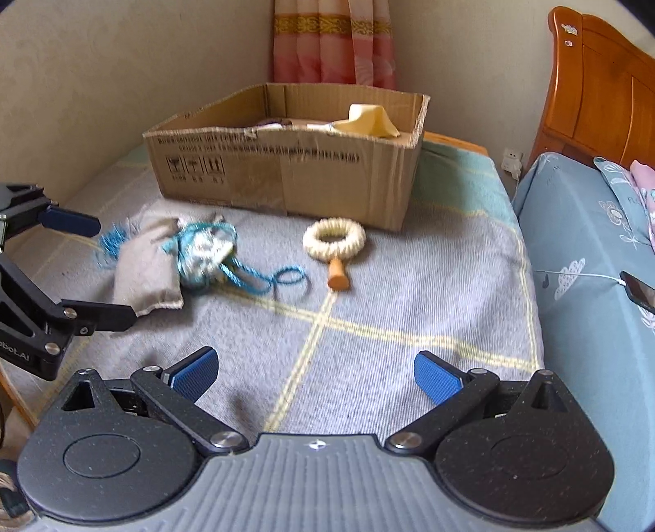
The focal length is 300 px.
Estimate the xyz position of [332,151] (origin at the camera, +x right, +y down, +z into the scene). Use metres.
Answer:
(0.010, -0.092, 0.203)

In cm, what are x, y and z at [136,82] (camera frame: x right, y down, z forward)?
(-31.7, -34.6, 37.5)

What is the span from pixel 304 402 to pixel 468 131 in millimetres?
1280

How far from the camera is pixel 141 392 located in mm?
74

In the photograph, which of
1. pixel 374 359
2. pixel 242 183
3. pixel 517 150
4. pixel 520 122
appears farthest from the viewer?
pixel 517 150

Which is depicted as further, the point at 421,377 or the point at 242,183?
the point at 242,183

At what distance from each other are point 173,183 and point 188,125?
81 millimetres

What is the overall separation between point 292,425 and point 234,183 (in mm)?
204

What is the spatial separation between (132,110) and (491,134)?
4.074 ft

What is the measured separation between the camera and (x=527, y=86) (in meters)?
0.796

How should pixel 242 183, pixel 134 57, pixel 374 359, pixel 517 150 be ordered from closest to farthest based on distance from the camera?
pixel 374 359 → pixel 242 183 → pixel 134 57 → pixel 517 150

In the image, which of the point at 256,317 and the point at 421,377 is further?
the point at 256,317

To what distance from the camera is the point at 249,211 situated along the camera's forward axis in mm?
272

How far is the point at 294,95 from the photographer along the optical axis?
40.4 centimetres

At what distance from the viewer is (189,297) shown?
20.2 cm

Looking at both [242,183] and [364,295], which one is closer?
[364,295]

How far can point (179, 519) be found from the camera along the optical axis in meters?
0.033

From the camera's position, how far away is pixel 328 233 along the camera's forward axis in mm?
239

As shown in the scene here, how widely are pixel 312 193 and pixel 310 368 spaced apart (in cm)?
13.7

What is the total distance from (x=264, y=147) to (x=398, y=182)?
0.346 feet

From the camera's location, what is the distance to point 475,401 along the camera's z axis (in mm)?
69

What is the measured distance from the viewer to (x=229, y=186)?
0.258 m

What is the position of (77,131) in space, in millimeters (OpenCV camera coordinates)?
(-364, -226, 310)
